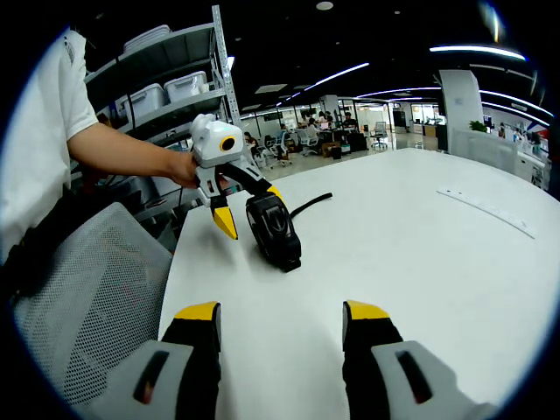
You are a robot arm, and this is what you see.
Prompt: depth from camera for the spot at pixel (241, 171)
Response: The spot at pixel (241, 171) is at a depth of 0.30m.

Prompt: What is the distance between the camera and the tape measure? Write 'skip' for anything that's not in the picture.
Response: The camera depth at the tape measure is 0.22m.

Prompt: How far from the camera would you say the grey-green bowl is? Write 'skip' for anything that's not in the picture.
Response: skip

